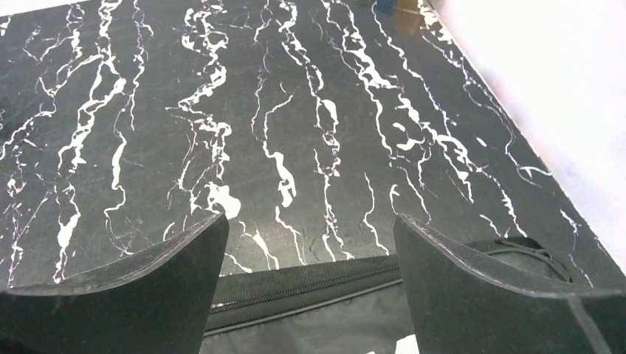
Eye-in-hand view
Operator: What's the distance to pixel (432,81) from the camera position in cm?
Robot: Approx. 30.7 cm
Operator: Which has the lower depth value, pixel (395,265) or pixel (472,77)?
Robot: Pixel (395,265)
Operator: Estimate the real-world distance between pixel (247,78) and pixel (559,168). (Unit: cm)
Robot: Approx. 29.4 cm
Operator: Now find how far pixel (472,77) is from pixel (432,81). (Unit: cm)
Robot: Approx. 4.0 cm
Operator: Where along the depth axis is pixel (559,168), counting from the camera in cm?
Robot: Approx. 26.0 cm
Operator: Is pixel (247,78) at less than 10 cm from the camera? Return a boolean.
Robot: False
